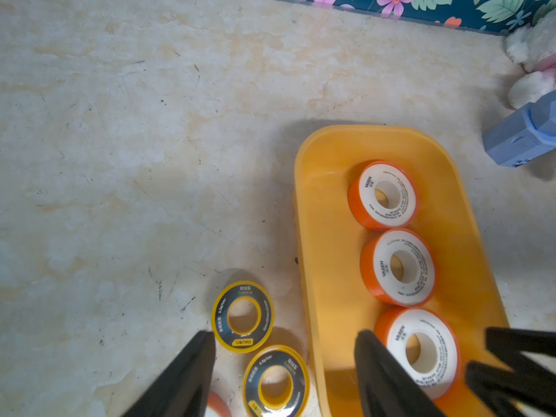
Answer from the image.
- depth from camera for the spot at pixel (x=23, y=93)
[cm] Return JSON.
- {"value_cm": 25.9}
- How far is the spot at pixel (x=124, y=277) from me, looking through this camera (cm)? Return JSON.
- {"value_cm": 21.7}
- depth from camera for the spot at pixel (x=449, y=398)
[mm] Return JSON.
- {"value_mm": 178}
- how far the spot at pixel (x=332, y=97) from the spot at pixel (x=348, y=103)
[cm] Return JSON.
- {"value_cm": 2.3}
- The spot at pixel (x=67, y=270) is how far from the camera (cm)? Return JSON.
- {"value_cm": 21.3}
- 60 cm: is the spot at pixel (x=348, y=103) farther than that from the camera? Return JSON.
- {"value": false}
